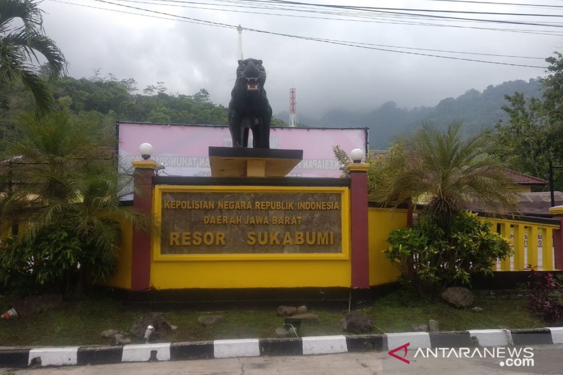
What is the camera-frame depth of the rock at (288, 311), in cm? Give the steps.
Opposite edges: (276, 311), (297, 311)
Physical size across the view ≈ 29.8 cm
Size in the image = 297 − 276 = 21 px
Focal length ≈ 470 px
Depth = focal length × physical size ÷ size in the image = 470 × 29.8 ÷ 21 = 667.0 cm
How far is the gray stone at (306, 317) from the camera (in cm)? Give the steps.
Opposite edges: (289, 317), (319, 318)
Physical size across the view ≈ 40.7 cm
Size in the image = √((319 − 289)² + (318 − 317)²) = 30 px
Depth = focal length × physical size ÷ size in the image = 470 × 40.7 ÷ 30 = 637.6 cm
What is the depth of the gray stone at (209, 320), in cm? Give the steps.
Opposite edges: (197, 319), (222, 318)
Physical size across the view ≈ 33.5 cm
Size in the image = √((222 − 197)² + (319 − 318)²) = 25 px
Depth = focal length × physical size ÷ size in the image = 470 × 33.5 ÷ 25 = 629.8 cm
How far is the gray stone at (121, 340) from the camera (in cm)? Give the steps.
Opposite edges: (111, 340), (131, 340)
Physical size across the view ≈ 22.3 cm
Size in the image = 131 − 111 = 20 px
Depth = focal length × physical size ÷ size in the image = 470 × 22.3 ÷ 20 = 524.0 cm
